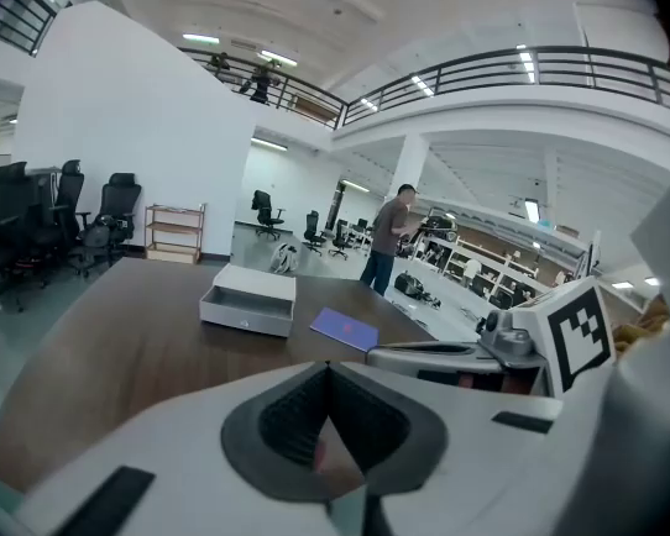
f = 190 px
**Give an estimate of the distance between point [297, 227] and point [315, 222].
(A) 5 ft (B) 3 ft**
(B) 3 ft

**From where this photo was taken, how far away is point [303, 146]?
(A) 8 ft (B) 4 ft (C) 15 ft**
(C) 15 ft

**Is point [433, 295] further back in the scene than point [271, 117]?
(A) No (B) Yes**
(A) No

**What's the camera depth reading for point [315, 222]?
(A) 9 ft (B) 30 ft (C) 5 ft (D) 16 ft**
(D) 16 ft

